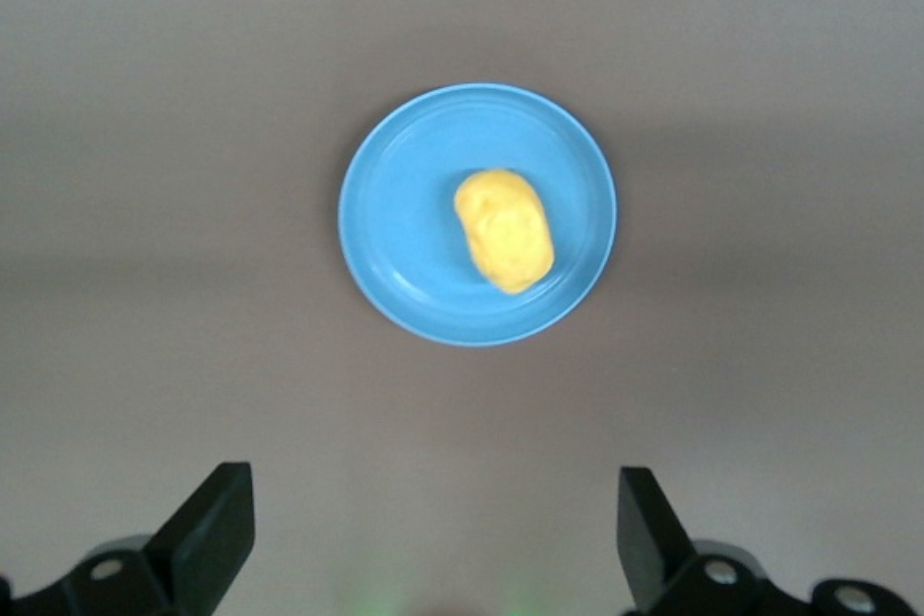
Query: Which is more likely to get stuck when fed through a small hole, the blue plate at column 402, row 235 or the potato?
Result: The blue plate.
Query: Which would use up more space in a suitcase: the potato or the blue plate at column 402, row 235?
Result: The blue plate.
